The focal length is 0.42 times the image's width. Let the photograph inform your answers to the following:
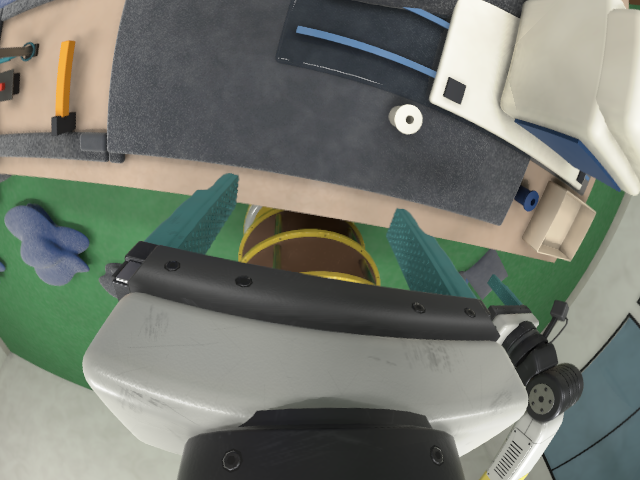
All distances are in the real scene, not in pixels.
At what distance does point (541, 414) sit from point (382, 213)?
609 millimetres

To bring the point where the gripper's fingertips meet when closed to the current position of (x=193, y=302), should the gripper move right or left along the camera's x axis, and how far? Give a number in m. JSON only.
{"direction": "left", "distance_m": 0.028}

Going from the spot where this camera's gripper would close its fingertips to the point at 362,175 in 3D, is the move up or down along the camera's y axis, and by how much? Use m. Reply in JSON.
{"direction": "up", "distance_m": 0.132}

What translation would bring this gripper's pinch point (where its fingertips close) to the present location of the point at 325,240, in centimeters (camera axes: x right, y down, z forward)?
(2.1, 2.5, 69.6)

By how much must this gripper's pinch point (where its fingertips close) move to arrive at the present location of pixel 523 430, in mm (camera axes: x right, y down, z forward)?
(293, 295, 51)

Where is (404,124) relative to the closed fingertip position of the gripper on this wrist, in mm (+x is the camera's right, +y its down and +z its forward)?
(182, -221, 331)

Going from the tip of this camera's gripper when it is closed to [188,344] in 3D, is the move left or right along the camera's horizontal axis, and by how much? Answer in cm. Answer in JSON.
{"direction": "left", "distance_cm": 2.4}

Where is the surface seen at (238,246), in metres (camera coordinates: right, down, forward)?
(-0.508, 0.041, 1.625)

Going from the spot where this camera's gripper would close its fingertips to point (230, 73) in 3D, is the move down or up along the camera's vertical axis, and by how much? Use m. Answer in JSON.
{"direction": "up", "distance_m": 0.327}

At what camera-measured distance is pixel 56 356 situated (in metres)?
2.15

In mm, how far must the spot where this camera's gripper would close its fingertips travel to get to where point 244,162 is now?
455

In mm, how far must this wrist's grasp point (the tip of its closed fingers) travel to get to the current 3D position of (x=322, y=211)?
523

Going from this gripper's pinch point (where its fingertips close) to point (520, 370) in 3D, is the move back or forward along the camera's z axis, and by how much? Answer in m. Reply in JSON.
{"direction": "forward", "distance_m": 0.094}

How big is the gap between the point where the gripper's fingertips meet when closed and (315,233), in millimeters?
679

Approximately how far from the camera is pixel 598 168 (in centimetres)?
37.2

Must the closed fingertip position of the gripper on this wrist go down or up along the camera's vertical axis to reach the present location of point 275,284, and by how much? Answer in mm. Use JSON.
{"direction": "down", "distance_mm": 35}

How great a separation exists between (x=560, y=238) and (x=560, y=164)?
1.544 feet

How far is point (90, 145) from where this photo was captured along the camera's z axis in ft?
1.58

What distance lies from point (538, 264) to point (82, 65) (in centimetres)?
343.1

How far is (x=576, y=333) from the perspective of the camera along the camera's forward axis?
238.9cm
